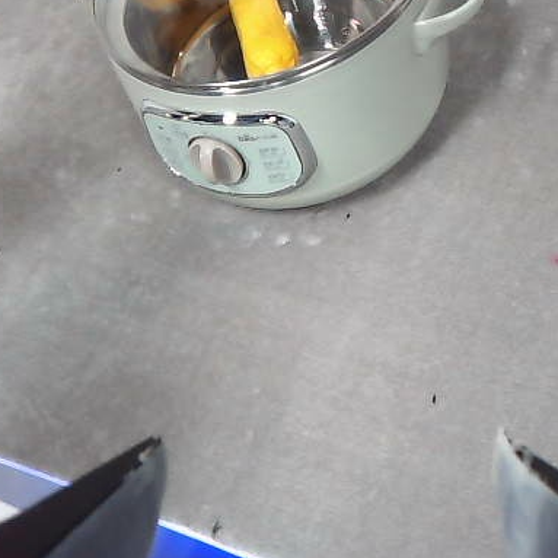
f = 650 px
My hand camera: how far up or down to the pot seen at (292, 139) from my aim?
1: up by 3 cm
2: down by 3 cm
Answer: 1
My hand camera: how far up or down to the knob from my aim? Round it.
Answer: up by 2 cm
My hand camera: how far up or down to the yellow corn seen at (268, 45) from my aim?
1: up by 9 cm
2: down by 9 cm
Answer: 1
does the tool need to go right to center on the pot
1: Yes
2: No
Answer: 2
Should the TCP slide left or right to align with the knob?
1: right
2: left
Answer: 2
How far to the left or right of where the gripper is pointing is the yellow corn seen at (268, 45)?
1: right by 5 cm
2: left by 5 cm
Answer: 2
